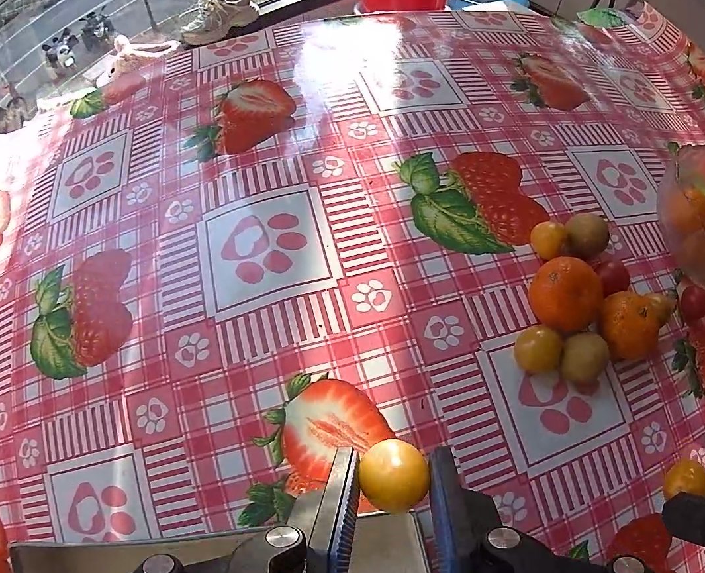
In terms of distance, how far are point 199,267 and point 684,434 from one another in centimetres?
30.1

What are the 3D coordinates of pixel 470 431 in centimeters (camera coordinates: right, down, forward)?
(5.6, 6.8, 17.9)

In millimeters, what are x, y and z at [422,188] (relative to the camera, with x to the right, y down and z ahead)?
(42, -61, 243)

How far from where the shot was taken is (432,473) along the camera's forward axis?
10.2cm

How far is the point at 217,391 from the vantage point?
0.629 ft

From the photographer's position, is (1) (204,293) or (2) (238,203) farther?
(2) (238,203)

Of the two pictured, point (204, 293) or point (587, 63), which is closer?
point (204, 293)

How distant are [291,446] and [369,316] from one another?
0.247 ft

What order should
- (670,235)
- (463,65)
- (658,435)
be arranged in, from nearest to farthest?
(658,435) < (670,235) < (463,65)

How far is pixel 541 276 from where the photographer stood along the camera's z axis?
0.620 feet

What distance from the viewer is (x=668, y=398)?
0.18 meters

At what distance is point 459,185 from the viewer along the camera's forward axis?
0.800 ft

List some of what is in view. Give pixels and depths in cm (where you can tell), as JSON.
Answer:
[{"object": "yellow cherry tomato", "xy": [394, 475], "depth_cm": 10.3}, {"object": "shoe", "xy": [222, 12]}, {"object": "round tabletop", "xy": [272, 247], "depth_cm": 22.4}]

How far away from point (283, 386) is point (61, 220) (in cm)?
22.1

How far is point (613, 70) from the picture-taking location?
0.33m

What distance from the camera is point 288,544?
70 millimetres

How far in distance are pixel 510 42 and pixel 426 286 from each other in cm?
29.7

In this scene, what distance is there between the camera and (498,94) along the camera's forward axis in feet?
0.96
